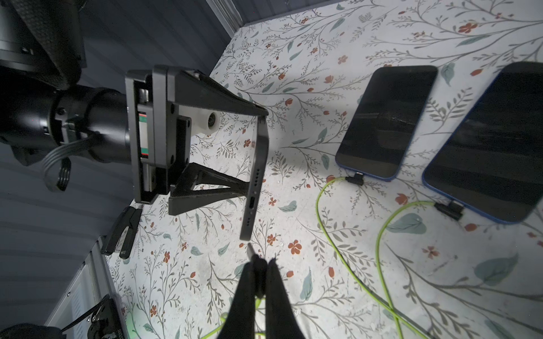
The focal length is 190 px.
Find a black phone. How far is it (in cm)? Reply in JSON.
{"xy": [377, 137], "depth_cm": 23.3}
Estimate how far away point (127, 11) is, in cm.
45.9
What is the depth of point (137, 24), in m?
0.47
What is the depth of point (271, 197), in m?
0.28
